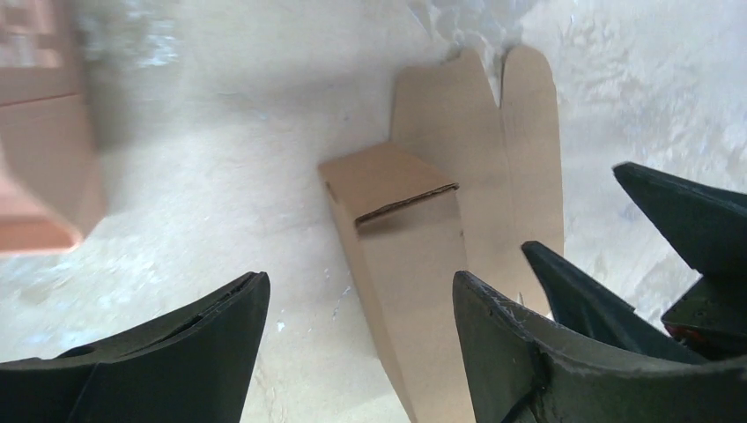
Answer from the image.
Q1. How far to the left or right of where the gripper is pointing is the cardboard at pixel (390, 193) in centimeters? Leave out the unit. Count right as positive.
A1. +1.3

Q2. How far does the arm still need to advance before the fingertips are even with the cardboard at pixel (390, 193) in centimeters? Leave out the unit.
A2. 4.5

